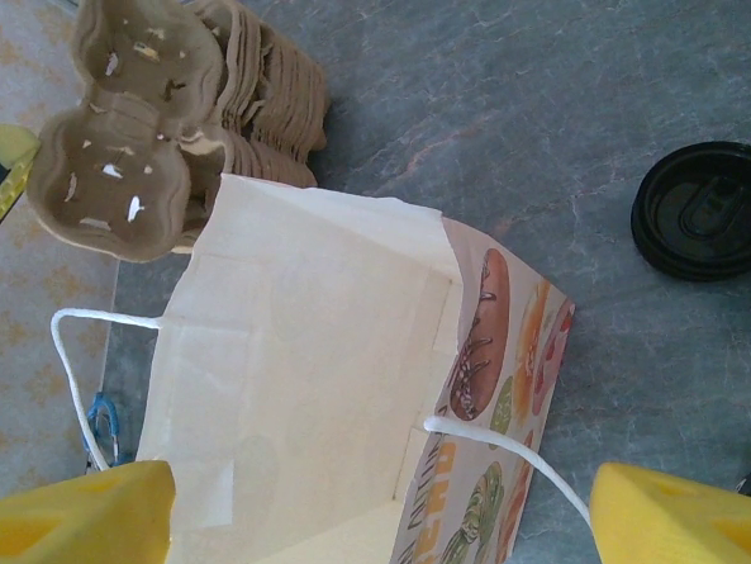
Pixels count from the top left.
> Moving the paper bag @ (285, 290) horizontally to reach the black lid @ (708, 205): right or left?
Right.
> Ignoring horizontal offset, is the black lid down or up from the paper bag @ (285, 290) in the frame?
Up.
